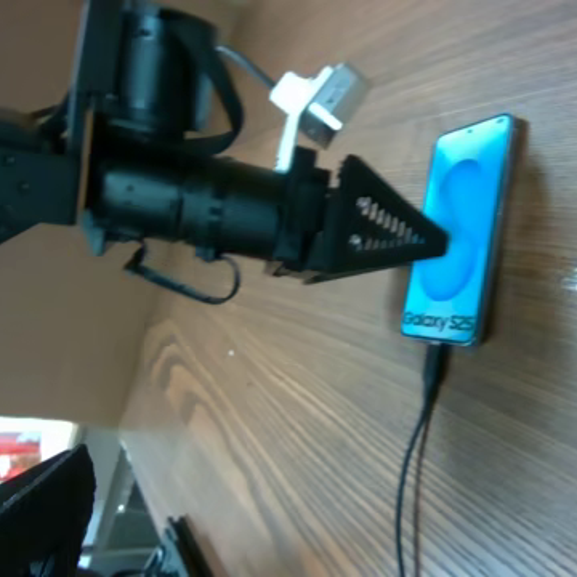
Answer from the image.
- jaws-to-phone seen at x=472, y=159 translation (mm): right 79, up 8, forward 263
